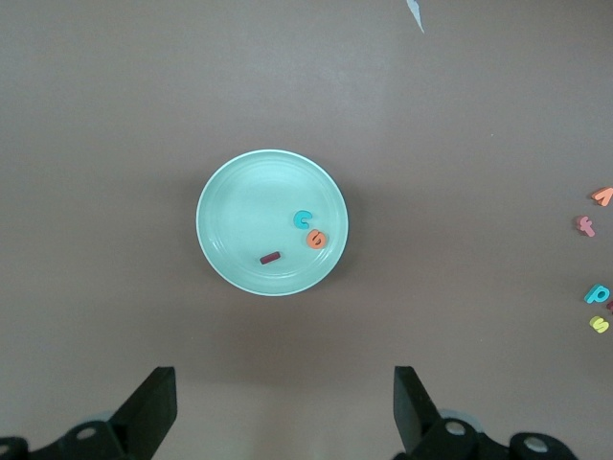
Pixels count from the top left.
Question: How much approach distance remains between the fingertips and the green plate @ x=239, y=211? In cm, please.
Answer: 34.2 cm

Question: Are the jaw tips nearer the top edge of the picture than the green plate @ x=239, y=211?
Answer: No

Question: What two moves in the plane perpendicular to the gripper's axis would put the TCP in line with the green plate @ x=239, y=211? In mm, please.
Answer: Left by 84 mm, then up by 63 mm

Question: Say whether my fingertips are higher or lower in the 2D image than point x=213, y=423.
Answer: Higher

